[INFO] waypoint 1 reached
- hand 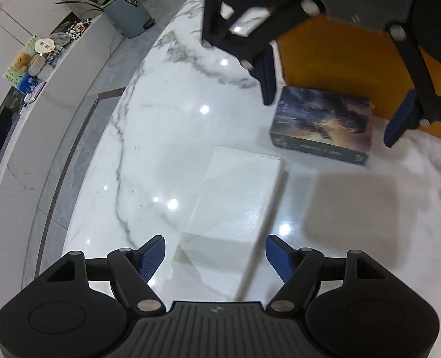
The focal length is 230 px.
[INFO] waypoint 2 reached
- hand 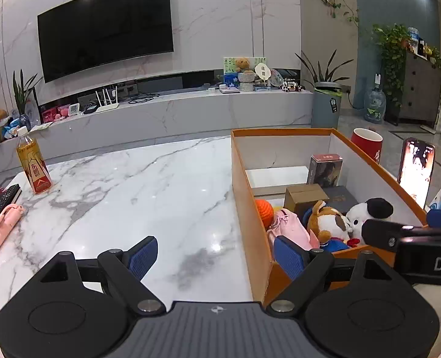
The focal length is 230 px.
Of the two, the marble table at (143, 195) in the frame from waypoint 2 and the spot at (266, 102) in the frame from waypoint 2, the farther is the spot at (266, 102) in the frame from waypoint 2.
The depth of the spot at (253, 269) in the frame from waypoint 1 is 0.16 m.
